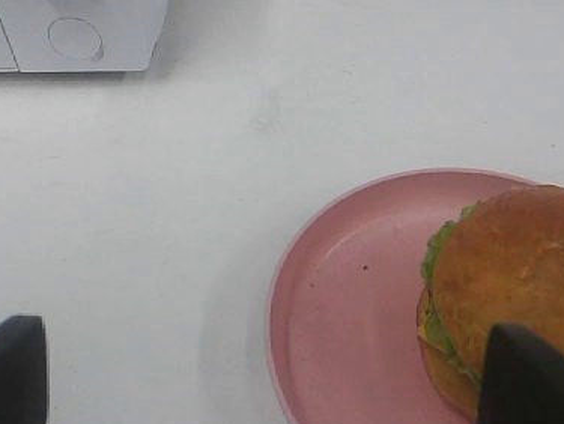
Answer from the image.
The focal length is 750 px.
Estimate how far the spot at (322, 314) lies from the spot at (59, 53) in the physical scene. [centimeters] 26.6
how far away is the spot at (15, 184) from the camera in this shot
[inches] 18.4
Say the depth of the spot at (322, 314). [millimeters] 390
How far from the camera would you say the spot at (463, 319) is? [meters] 0.311
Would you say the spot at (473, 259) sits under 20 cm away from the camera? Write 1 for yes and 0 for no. 0
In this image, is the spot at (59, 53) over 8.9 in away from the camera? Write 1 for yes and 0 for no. 1
